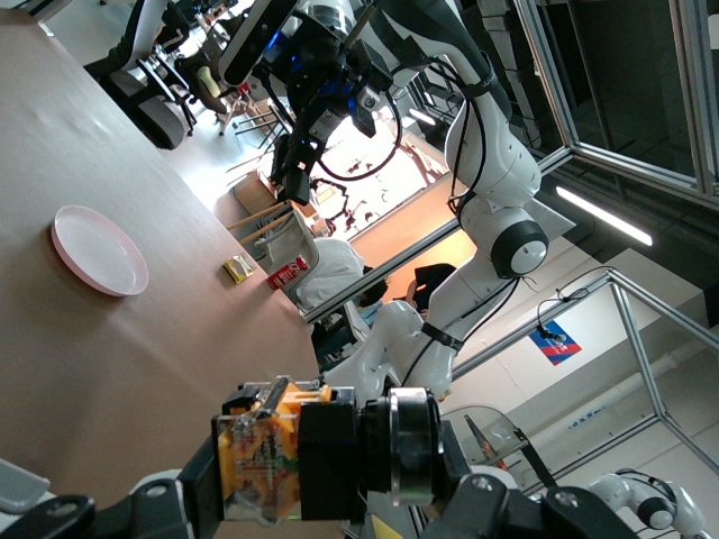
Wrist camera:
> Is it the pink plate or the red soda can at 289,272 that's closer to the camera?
the pink plate
